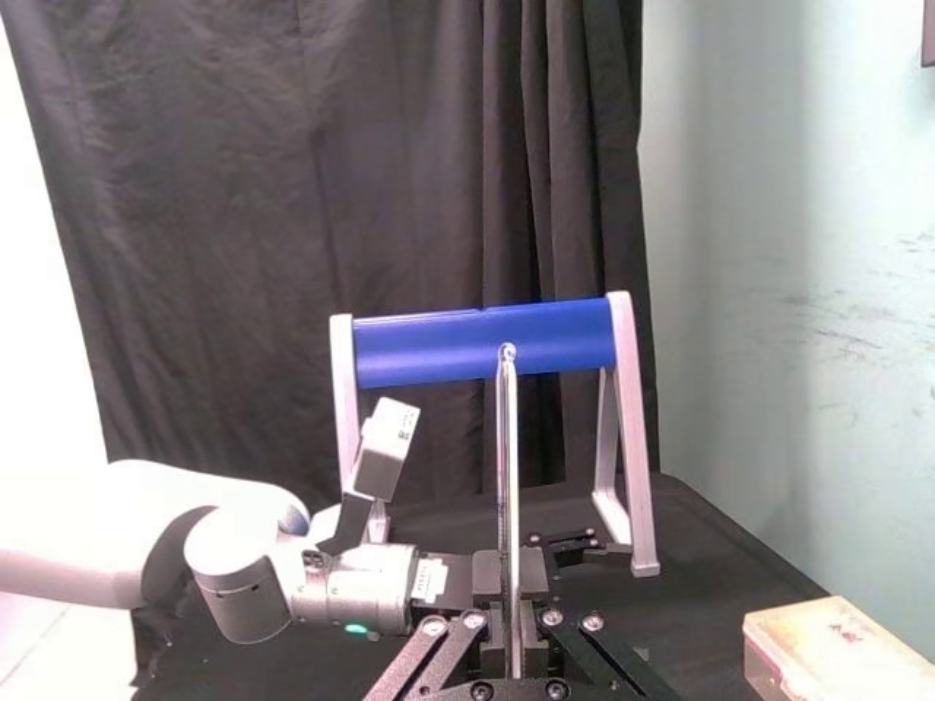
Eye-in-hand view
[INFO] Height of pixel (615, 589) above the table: 0 millimeters
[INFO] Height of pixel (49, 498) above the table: 193 millimeters
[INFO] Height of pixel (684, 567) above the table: 0 millimeters
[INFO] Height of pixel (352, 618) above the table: 116 millimeters
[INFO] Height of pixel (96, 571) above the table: 151 millimeters
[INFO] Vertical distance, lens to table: 352 millimeters
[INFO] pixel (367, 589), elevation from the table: 134 millimeters
